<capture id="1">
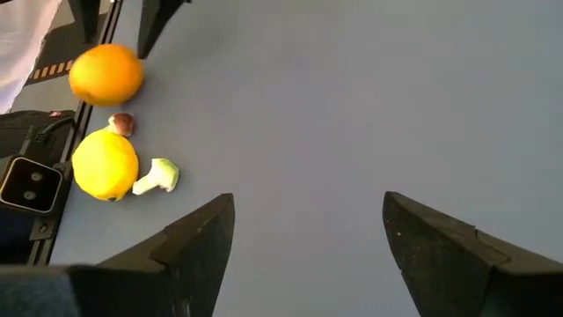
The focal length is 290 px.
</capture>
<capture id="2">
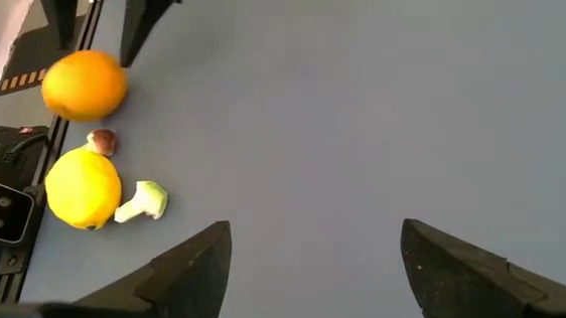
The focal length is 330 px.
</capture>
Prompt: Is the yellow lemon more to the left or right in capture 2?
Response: Left.

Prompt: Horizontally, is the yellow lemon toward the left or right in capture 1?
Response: Left.

